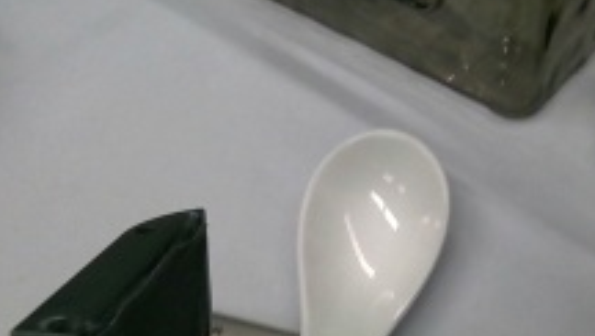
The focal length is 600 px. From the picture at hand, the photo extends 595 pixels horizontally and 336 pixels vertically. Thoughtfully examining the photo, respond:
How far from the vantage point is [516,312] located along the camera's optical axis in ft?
0.501

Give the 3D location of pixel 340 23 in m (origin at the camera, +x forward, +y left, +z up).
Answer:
(0.237, -0.018, 0.056)

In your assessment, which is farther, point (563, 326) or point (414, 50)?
point (414, 50)

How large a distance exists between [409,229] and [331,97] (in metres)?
0.076

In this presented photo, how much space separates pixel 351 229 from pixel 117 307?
0.103 meters

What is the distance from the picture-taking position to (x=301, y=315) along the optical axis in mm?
155

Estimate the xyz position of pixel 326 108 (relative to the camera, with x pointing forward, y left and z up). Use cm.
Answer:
(21.8, -1.1, 2.1)

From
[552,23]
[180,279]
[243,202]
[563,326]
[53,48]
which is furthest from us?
[53,48]

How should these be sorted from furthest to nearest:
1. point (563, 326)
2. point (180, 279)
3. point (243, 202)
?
point (243, 202), point (563, 326), point (180, 279)

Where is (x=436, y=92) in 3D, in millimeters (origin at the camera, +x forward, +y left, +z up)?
(211, -50, 27)

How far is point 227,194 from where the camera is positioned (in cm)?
20.2

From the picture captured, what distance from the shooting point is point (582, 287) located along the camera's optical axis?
0.500 feet

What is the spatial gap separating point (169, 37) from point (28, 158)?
7.5 centimetres

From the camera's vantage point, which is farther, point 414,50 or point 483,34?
point 414,50

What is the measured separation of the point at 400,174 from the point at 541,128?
2.28 inches

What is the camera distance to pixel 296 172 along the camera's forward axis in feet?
0.663

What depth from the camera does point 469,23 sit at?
181 millimetres

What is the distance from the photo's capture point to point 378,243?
0.526 feet

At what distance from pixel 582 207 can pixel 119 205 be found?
149 millimetres

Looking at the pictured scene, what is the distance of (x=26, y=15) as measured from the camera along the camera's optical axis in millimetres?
302

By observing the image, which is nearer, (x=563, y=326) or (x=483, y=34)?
(x=563, y=326)

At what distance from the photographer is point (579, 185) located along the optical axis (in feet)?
0.567
